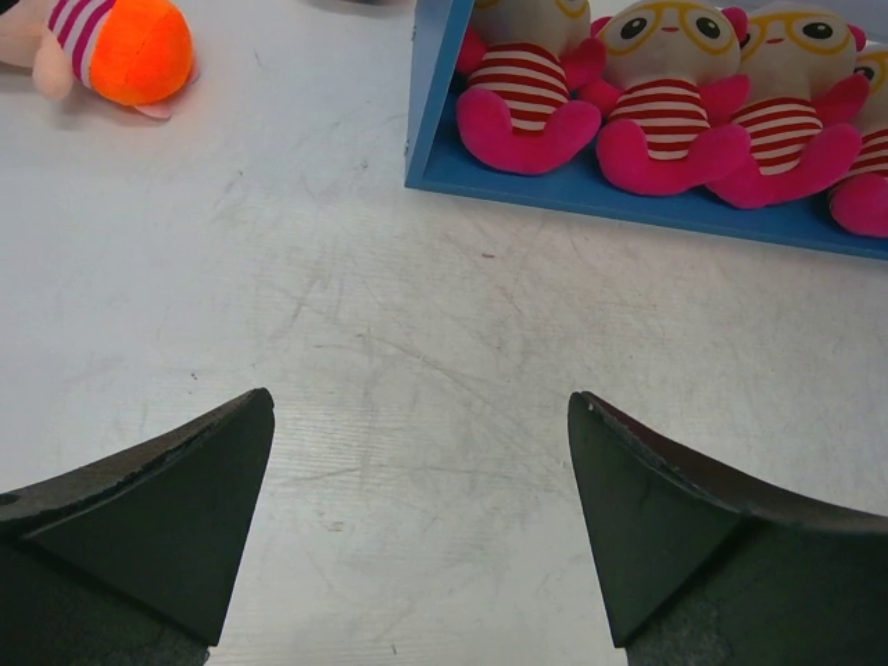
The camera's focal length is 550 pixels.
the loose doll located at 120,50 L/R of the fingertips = left
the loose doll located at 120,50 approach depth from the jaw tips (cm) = 29.7
